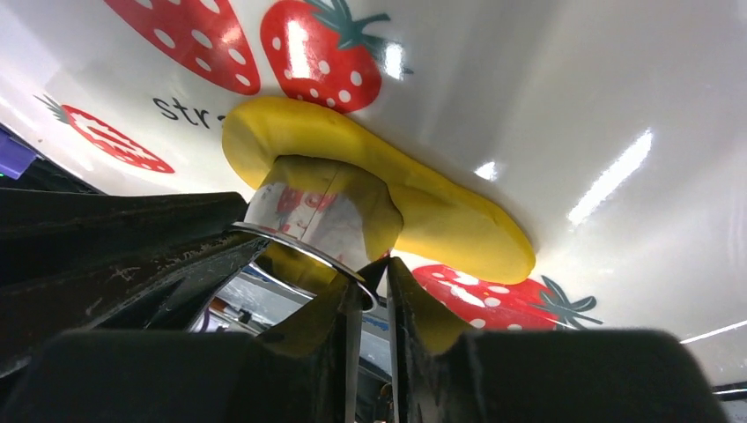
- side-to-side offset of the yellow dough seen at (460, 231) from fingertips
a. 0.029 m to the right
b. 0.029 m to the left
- a
